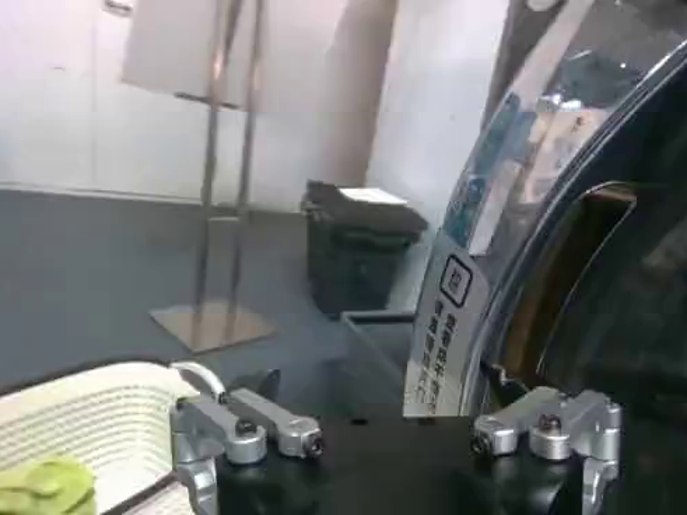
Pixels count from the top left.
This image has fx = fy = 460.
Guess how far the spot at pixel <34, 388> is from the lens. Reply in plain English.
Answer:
I'd say 0.642 metres.
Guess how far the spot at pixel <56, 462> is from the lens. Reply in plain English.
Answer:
I'd say 0.669 metres.
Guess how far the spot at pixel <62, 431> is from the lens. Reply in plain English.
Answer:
I'd say 0.676 metres.
